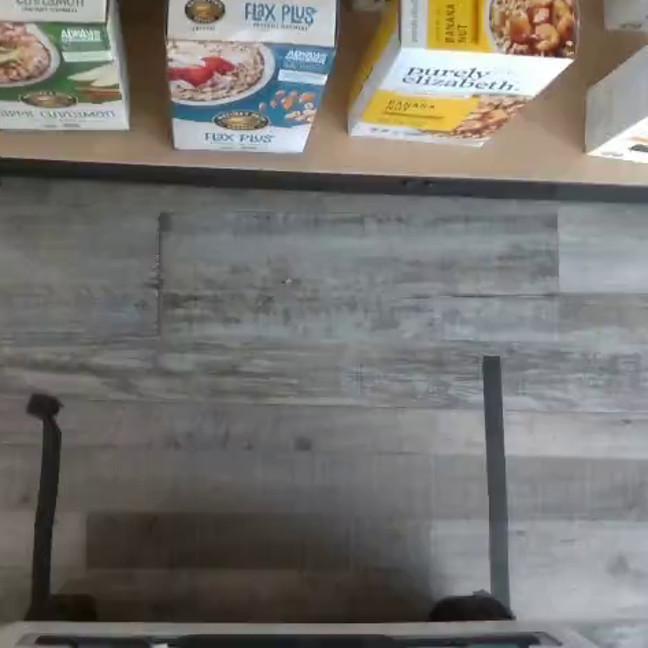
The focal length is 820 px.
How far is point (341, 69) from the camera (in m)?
0.805
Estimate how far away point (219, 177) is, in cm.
83.6
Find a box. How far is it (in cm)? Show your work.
Position in the image: (251, 55)
Edge pixels: (167, 71), (330, 71)
Span in pixels = 330 − 167 = 163 px
Actual span ≈ 12.5 cm
Distance = focal length × actual span / span in pixels = 820 × 12.5 / 163 = 62.9 cm
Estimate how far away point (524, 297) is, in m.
0.872
